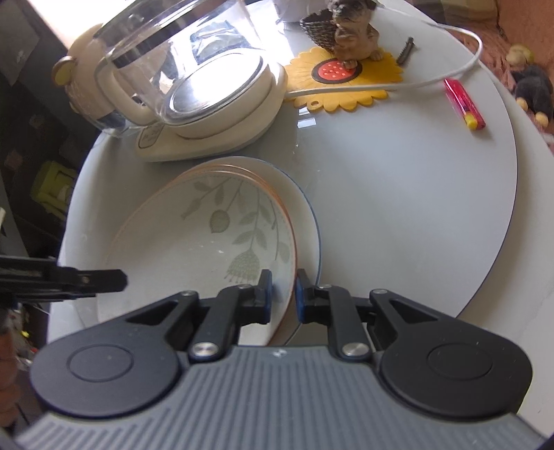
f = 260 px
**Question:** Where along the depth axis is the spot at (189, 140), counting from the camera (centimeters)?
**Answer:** 28.0cm

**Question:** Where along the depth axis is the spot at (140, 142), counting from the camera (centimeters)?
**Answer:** 31.9cm

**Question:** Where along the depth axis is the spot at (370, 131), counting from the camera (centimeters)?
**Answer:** 24.6cm

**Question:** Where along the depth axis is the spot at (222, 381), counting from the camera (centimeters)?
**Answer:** 4.5cm

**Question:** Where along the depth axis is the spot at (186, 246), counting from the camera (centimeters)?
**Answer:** 19.6cm

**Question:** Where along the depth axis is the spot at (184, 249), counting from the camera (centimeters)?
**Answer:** 19.6cm

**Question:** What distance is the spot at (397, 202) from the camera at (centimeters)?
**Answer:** 20.4cm

